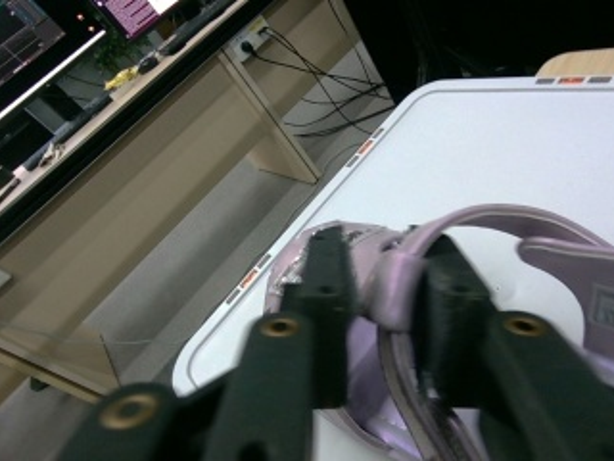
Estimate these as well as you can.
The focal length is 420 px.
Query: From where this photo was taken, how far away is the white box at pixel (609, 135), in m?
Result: It's about 0.164 m away.
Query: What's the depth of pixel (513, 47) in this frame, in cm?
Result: 113.3 cm from the camera.
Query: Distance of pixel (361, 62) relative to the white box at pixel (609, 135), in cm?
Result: It's about 204.1 cm.
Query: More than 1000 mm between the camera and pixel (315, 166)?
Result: yes
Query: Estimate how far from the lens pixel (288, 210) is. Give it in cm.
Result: 190.4 cm or so.
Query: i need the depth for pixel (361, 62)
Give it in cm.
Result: The depth is 204.0 cm.
